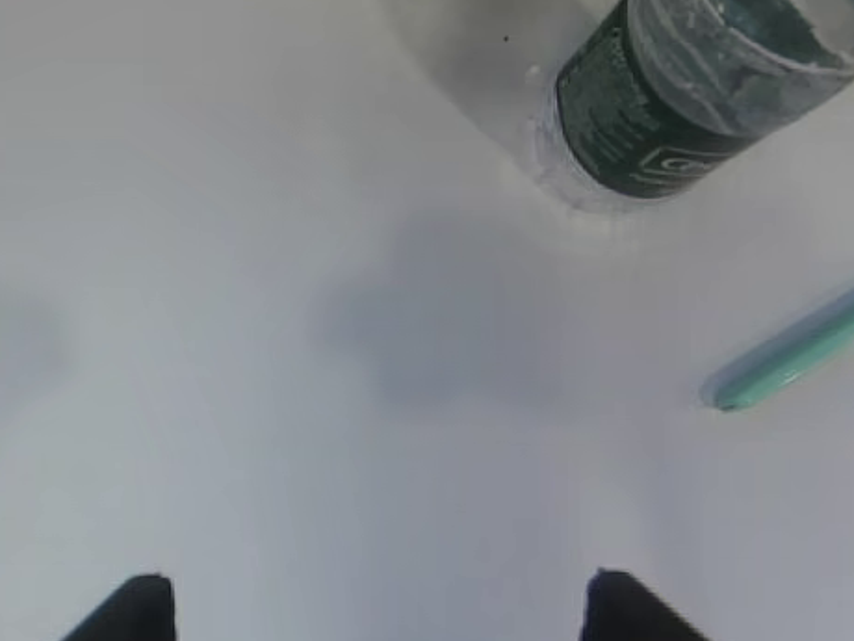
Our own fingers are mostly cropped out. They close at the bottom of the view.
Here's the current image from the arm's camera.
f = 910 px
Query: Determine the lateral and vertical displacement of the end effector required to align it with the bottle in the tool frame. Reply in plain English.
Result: Jog 81 mm right and 66 mm up.
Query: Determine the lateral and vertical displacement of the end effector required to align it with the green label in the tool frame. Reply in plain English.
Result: Jog 75 mm right and 46 mm up.
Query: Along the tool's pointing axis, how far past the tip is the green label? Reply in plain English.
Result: 178 mm.
